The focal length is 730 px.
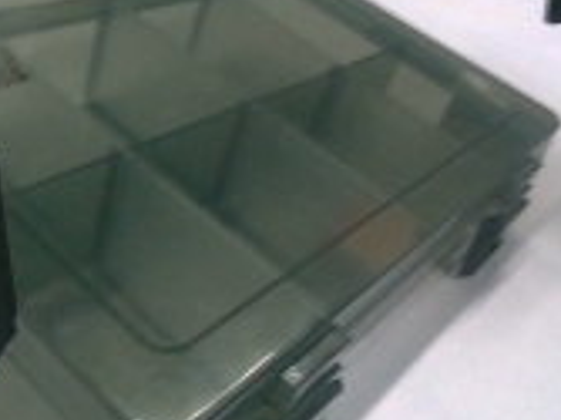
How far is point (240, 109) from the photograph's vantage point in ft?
0.678

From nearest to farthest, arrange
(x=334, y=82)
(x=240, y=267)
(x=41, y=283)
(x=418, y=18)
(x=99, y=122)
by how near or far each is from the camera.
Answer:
(x=41, y=283) < (x=240, y=267) < (x=99, y=122) < (x=334, y=82) < (x=418, y=18)

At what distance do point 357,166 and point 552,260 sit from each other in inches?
4.47

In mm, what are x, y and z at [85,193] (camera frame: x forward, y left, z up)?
(158, 42, 4)

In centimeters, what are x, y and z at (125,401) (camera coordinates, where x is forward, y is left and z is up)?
(12.2, 2.5, -3.1)

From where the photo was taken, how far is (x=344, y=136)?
0.210m

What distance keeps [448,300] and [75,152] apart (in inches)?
5.08

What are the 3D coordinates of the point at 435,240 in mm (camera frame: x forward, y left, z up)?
(188, -40, -8)

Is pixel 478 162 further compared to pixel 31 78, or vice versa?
pixel 478 162

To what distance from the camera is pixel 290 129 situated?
0.206 metres

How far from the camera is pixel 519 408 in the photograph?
0.210 metres

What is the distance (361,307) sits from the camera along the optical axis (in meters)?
0.164

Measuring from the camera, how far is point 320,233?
0.555 ft

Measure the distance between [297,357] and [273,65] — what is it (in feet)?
0.379

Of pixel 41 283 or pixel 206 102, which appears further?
pixel 206 102

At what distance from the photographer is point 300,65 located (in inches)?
9.35

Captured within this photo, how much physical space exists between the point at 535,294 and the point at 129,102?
0.501 ft

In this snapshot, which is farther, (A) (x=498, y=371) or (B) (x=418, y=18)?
(B) (x=418, y=18)

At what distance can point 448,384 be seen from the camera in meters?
0.208

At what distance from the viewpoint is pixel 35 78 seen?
18.5cm

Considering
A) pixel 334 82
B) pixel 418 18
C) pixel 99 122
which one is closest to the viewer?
pixel 99 122

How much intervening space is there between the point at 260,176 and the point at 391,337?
66mm

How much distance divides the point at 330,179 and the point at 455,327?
7.0 centimetres
